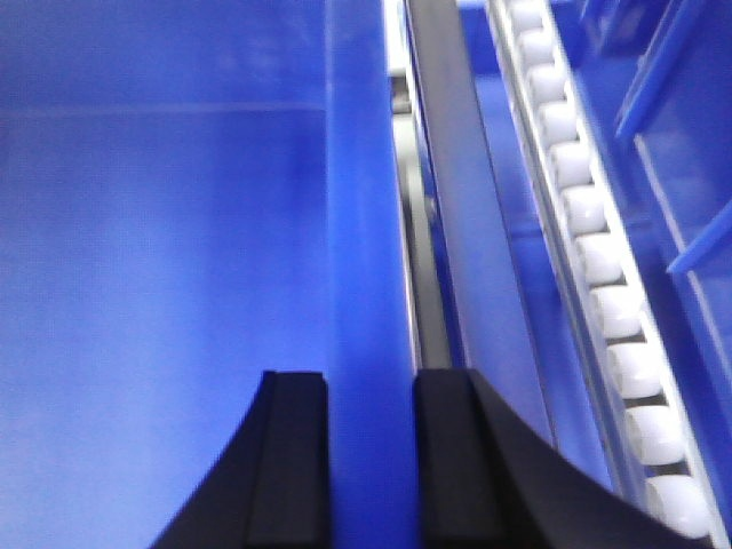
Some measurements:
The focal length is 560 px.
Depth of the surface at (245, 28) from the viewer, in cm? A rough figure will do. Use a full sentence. From where the picture was taken, the surface at (245, 28) is about 28 centimetres away.
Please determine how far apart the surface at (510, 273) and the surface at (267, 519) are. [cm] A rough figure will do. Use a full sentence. The surface at (510, 273) and the surface at (267, 519) are 25 centimetres apart.
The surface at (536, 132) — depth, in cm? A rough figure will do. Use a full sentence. From where the picture was taken, the surface at (536, 132) is about 40 centimetres away.
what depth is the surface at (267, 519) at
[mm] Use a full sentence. Looking through the camera, the surface at (267, 519) is about 72 millimetres away.
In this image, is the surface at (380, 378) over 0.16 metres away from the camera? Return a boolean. False
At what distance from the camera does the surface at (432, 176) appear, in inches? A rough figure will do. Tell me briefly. The surface at (432, 176) is at a depth of 13 inches.
